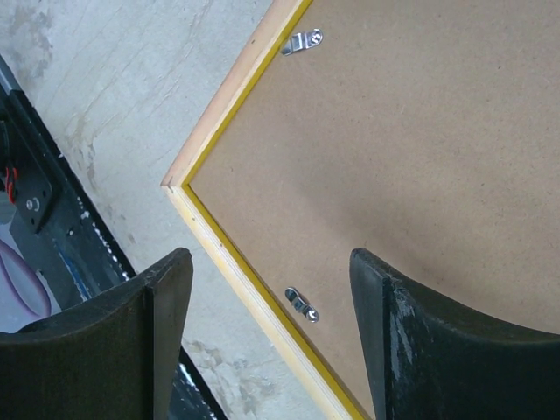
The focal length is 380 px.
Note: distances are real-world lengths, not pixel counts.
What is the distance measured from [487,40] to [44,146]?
1.229 feet

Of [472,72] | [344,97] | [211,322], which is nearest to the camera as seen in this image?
[472,72]

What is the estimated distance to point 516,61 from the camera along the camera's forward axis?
0.146 m

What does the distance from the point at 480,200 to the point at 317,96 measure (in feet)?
0.295

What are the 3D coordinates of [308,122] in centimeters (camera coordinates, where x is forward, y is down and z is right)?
(19.5, -4.5, 1.4)

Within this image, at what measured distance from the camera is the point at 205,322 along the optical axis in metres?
0.271

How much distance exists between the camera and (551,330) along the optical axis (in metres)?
0.149

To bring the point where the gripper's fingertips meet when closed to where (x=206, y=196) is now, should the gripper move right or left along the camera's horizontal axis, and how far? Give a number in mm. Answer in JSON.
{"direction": "left", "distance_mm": 43}

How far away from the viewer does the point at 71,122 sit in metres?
0.336

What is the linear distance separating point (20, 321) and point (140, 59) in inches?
13.46

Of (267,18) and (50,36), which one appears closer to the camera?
(267,18)

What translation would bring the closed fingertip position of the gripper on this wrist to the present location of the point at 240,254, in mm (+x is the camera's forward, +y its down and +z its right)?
(80, 9, -21)

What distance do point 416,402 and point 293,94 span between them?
0.515ft

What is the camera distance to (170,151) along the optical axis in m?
0.271

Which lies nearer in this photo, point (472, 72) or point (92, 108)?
point (472, 72)

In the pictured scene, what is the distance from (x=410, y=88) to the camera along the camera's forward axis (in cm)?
16.7

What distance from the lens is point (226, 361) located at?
0.863 ft

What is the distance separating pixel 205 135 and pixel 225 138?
12 mm

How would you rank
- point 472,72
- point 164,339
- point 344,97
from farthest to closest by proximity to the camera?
point 344,97 > point 472,72 > point 164,339

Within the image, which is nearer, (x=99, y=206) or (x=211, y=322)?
(x=211, y=322)

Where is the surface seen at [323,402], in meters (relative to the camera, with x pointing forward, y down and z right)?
(0.205, 0.105, 0.023)

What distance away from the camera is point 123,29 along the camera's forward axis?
282mm

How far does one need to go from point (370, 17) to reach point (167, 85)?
0.150 meters

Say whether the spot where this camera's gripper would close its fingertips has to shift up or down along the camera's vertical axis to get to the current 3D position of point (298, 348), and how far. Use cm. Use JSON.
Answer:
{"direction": "down", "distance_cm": 5.8}

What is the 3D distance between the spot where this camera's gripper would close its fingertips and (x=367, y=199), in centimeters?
6.1

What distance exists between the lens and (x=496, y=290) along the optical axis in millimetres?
158

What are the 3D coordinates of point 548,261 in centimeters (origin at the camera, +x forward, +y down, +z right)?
(14.7, 2.0, 10.4)
